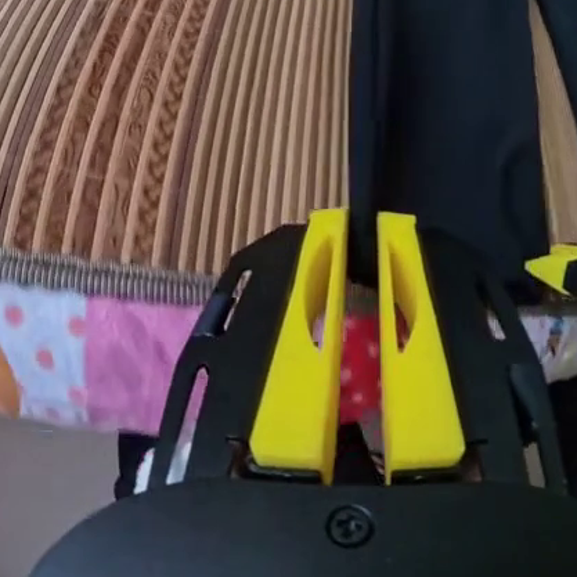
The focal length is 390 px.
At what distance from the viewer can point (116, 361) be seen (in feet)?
0.431

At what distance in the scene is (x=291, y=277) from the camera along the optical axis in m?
0.098

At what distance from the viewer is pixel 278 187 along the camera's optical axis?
156mm

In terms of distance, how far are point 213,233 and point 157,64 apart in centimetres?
7.6

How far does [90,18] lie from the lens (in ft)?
0.435

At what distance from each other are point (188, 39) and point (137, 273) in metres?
0.102

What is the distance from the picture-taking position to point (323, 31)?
0.170 m

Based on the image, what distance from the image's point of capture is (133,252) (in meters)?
0.136

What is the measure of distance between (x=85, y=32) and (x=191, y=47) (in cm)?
4.8

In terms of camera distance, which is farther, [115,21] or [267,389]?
[115,21]

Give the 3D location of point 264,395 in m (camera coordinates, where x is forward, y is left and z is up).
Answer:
(0.077, 0.005, -0.021)

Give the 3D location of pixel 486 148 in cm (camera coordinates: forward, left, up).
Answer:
(21.3, -12.3, 8.6)

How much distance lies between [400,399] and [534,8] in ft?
1.302

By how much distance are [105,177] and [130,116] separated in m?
0.026

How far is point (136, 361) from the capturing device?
0.134 metres

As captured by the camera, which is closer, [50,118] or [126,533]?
[126,533]

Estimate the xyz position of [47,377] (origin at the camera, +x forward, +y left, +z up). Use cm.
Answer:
(12.4, 8.4, -3.3)

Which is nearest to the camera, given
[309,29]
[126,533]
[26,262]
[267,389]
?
[126,533]

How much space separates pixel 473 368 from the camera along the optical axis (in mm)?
73

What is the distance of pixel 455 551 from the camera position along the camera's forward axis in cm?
4.6

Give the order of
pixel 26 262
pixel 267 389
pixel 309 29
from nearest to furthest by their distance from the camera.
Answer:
pixel 267 389
pixel 26 262
pixel 309 29

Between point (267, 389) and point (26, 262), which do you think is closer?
point (267, 389)

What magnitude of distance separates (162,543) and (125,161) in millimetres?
126
